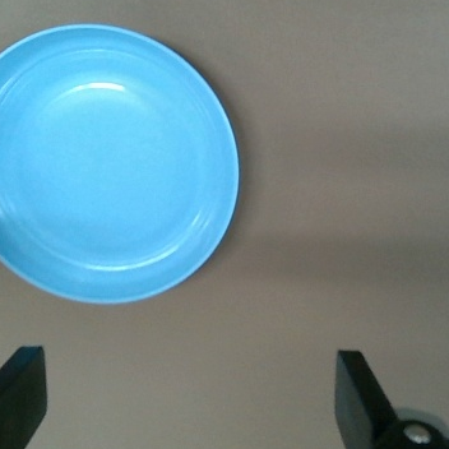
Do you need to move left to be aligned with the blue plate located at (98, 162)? yes
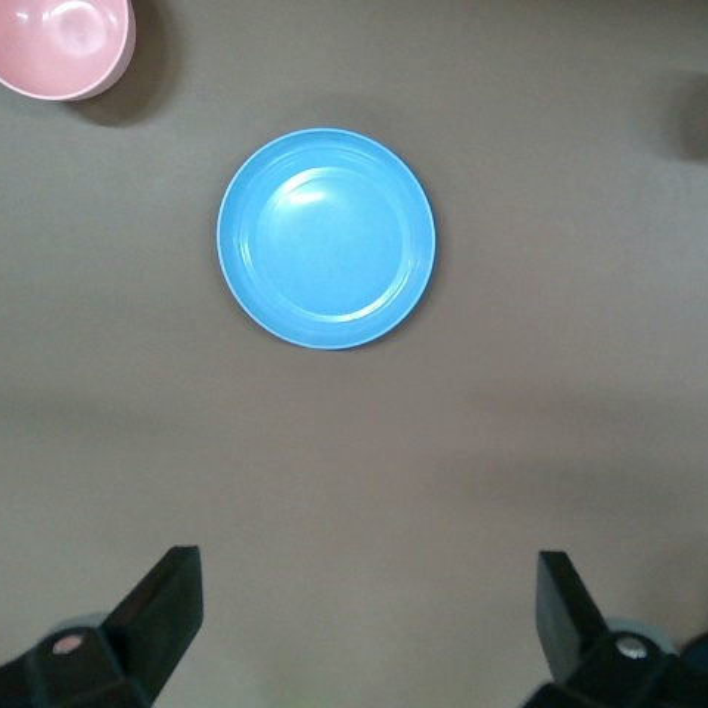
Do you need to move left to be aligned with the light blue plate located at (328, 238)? yes
